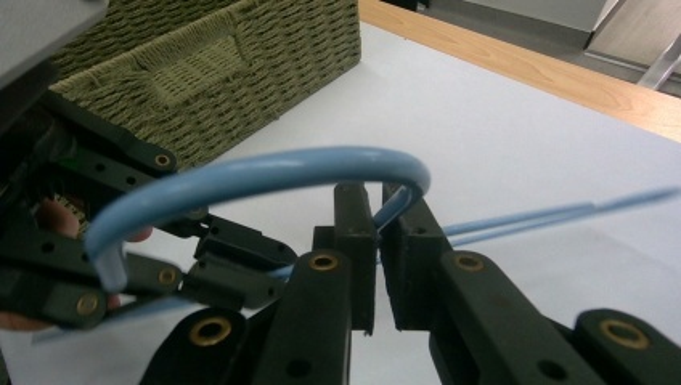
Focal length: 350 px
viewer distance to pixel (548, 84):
16.2 inches
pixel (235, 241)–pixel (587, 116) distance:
14.4 inches
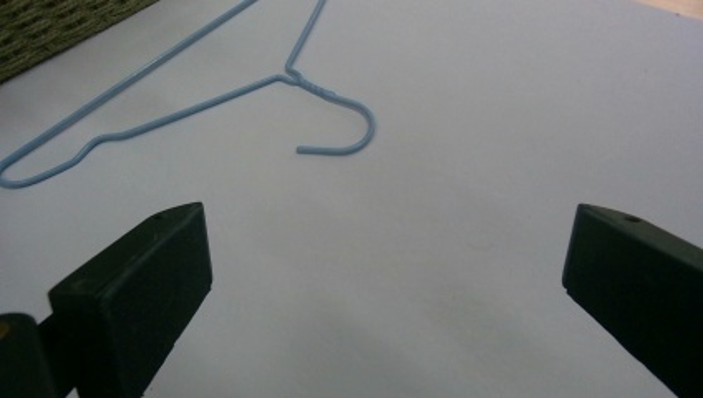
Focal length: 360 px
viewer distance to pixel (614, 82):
10.8 inches
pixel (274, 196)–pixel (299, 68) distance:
4.8 inches
